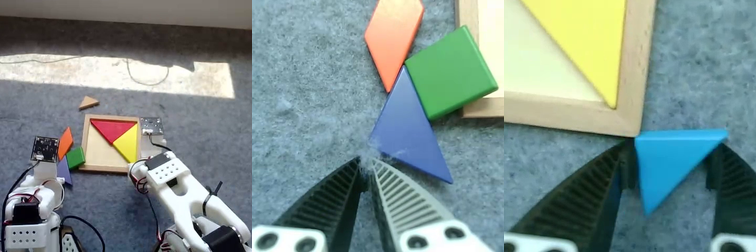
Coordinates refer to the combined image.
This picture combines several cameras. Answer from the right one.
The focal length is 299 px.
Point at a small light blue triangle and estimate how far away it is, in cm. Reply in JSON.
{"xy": [671, 153], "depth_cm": 10.6}
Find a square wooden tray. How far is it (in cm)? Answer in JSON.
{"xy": [644, 33], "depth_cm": 9.7}
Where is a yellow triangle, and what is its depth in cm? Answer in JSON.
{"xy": [566, 1], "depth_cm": 9.6}
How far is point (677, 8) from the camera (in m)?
0.103
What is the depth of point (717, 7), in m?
0.101
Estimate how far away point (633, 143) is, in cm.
11.2
